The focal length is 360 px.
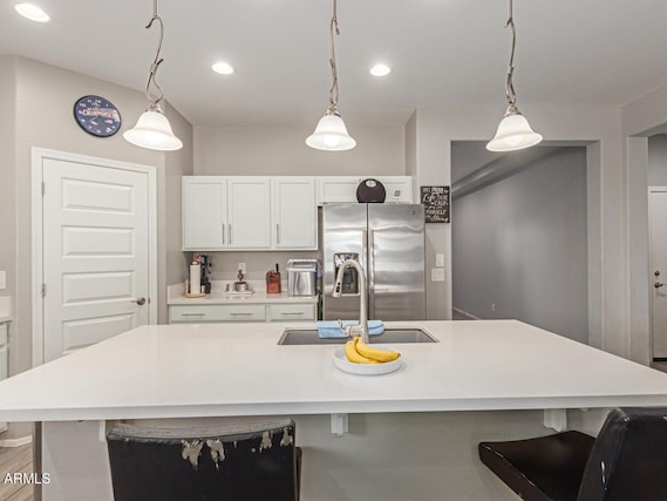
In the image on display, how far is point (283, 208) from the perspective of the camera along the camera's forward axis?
12.2ft

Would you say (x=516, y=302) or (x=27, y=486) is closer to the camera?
(x=27, y=486)

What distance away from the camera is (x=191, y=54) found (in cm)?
260

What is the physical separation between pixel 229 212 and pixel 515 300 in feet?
14.8

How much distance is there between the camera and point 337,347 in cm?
162

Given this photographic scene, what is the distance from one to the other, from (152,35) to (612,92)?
3756mm

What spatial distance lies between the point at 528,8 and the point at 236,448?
8.60 feet

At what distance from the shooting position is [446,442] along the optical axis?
54.6 inches

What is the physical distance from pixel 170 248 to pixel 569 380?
3.31 meters

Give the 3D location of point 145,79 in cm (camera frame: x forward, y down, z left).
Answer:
(296, -138, 152)

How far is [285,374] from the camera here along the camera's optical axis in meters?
1.25

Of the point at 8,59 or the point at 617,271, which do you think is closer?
the point at 8,59

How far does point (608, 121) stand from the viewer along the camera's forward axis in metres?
3.48

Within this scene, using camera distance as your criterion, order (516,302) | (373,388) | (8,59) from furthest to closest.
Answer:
(516,302)
(8,59)
(373,388)

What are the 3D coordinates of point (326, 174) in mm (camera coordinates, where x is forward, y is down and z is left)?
(4093, -862, 77)

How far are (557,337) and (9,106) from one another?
374 centimetres

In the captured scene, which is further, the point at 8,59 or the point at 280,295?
the point at 280,295

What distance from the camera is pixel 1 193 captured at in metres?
2.58

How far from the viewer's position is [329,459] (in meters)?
1.38

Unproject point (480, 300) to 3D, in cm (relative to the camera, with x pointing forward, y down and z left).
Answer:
(684, 96, -280)

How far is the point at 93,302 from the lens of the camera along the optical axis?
296 centimetres

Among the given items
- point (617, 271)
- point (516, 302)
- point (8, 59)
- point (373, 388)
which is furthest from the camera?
point (516, 302)

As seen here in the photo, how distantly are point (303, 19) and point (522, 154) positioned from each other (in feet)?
12.3
